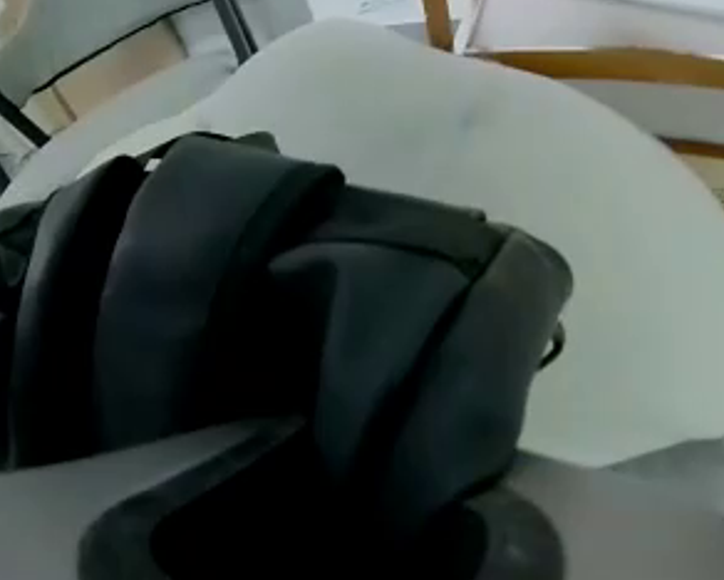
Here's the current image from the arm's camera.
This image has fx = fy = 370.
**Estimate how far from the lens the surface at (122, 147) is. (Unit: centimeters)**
33.8 centimeters.

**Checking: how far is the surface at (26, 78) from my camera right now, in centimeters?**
Around 46.9 centimeters.

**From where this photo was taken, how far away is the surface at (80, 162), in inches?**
Estimated at 15.7 inches.

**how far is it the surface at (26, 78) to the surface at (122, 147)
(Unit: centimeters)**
Roughly 45.6 centimeters.

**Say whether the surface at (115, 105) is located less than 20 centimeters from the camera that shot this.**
Nope

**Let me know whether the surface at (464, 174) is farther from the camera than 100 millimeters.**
Yep

